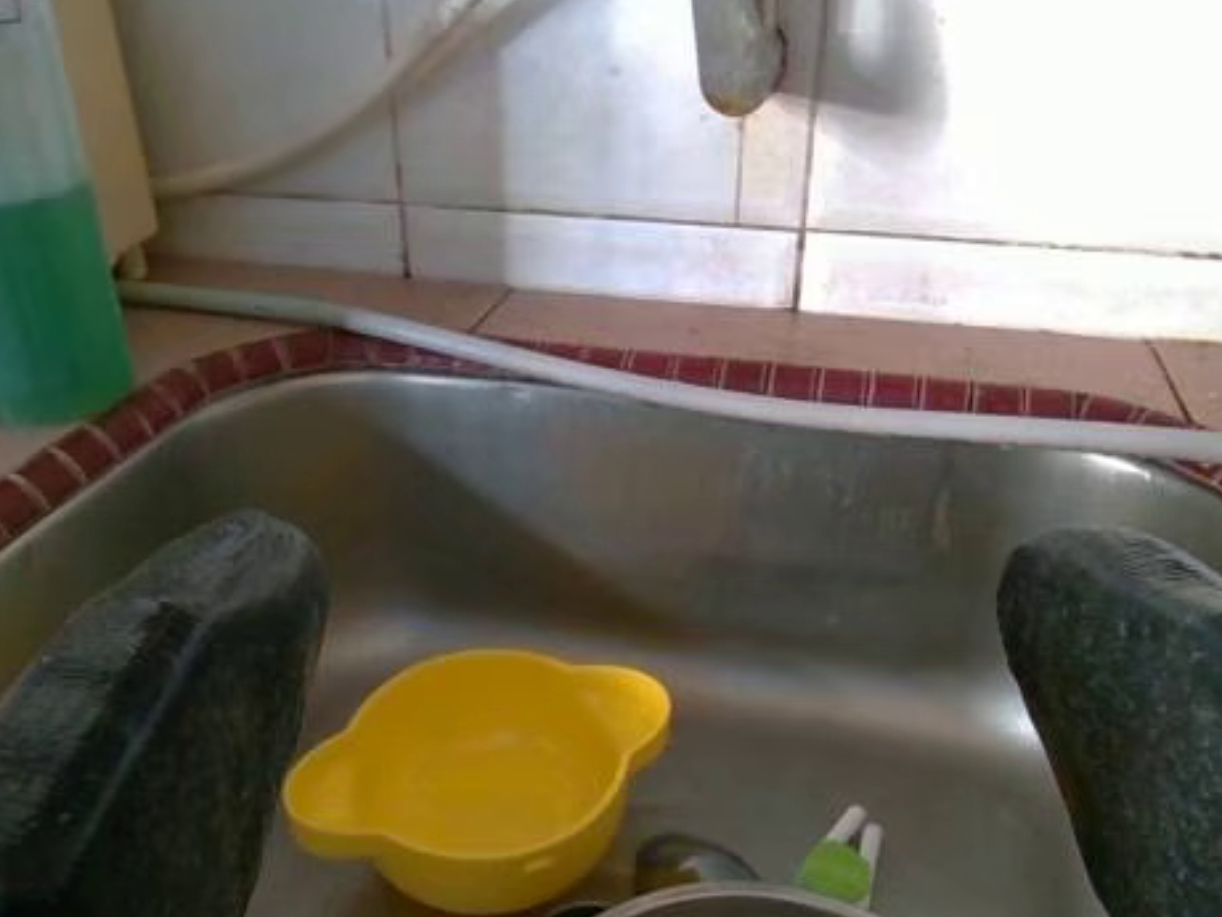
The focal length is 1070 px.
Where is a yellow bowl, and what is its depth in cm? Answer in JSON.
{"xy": [475, 775], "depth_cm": 40.9}
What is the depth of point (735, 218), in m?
0.478
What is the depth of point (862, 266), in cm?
47.3
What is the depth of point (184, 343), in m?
0.462
